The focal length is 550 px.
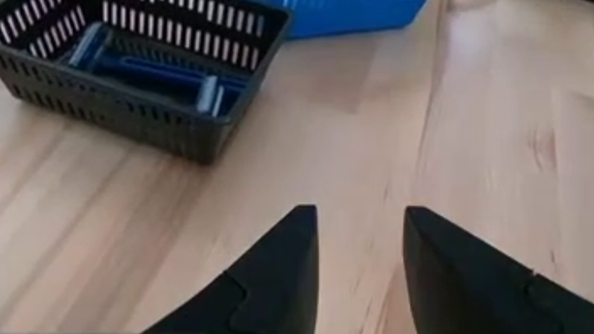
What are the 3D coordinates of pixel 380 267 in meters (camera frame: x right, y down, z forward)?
(0.044, 0.052, 0.287)

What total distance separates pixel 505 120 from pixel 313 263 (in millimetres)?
330

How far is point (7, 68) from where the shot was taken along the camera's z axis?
29.5 cm

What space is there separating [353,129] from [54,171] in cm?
17.8

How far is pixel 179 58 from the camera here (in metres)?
0.377

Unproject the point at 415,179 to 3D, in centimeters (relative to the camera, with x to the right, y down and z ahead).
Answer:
(7.3, 0.7, 33.2)

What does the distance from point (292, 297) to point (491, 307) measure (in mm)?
25

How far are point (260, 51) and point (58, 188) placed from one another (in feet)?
0.489

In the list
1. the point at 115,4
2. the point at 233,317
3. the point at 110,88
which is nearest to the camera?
the point at 233,317

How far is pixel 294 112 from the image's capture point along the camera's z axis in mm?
357

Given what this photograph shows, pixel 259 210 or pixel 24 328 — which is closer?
pixel 24 328

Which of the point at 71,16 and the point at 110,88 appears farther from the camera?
the point at 71,16

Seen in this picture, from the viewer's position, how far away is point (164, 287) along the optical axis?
0.263m

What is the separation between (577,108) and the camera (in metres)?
0.404

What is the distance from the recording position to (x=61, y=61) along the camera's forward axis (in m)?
0.353

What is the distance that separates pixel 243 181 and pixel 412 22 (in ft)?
0.742

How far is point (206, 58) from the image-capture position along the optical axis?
1.225 ft

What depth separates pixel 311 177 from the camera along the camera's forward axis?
321 mm

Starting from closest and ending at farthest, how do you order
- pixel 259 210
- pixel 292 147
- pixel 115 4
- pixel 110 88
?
1. pixel 110 88
2. pixel 259 210
3. pixel 292 147
4. pixel 115 4

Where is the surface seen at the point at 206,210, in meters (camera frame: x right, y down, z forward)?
(-0.048, 0.023, 0.296)

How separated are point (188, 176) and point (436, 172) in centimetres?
15.1

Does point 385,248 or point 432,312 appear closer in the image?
point 432,312

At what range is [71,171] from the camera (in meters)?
0.299
